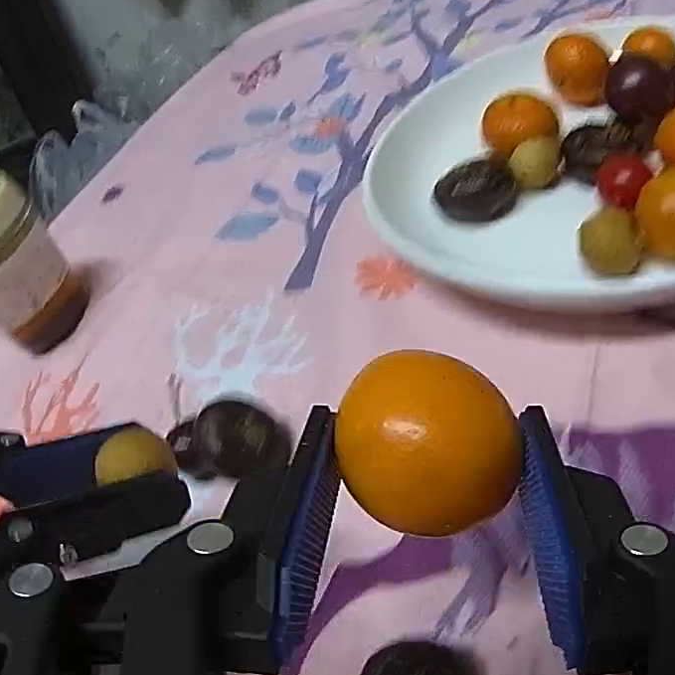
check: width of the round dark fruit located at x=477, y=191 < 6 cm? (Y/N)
Y.
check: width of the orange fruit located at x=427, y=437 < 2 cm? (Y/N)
N.
